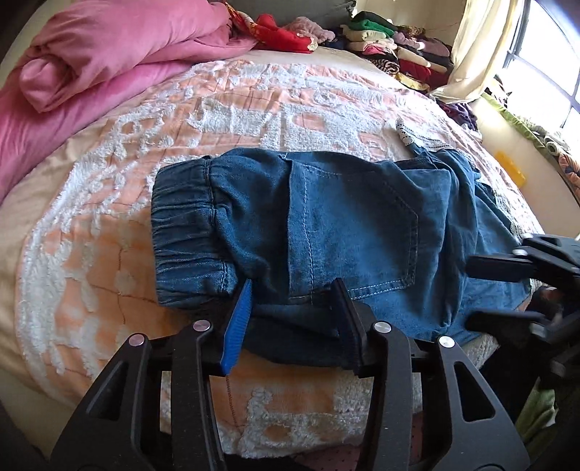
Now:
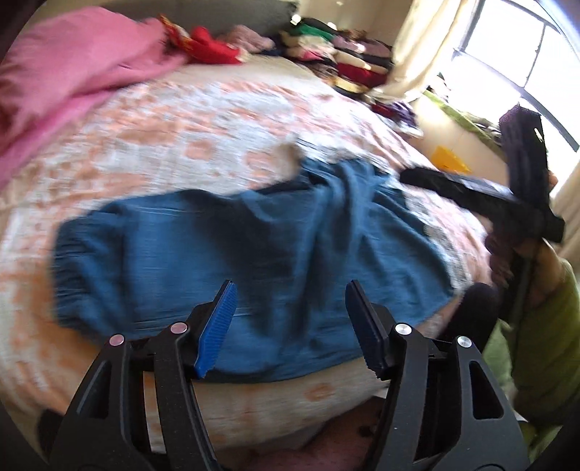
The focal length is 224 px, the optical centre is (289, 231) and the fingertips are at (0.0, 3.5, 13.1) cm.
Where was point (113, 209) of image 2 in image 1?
[251, 155]
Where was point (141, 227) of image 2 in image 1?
[297, 182]
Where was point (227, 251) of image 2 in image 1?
[378, 219]
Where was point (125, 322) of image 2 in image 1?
[278, 298]
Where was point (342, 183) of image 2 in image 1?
[453, 170]
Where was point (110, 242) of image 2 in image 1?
[253, 196]
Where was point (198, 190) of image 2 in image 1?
[339, 153]
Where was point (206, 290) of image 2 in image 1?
[363, 261]
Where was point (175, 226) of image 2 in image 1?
[327, 187]
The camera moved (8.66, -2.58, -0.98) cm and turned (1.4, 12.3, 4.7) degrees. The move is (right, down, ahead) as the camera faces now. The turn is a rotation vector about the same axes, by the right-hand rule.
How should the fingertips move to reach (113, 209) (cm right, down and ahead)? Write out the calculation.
In image 1: (251, 155)
Lens distortion: too large to triangulate
Depth: about 13.8 cm
Right of the camera: about -14.1 cm
Down from the camera: about -1.7 cm
From the fingertips = (right, down, depth) - fingertips = (-14.1, -1.7, 13.8) - (0.0, 3.5, 13.1) = (-14.1, -5.2, 0.7) cm
Between the fingers? no
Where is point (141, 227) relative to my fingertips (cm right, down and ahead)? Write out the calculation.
In image 1: (297, 182)
Lens distortion: too large to triangulate
Depth: about 15.3 cm
Right of the camera: about -11.9 cm
Down from the camera: about -0.3 cm
From the fingertips = (right, down, depth) - fingertips = (-11.9, -0.3, 15.3) - (0.0, 3.5, 13.1) = (-11.9, -3.8, 2.2) cm
Between the fingers? no
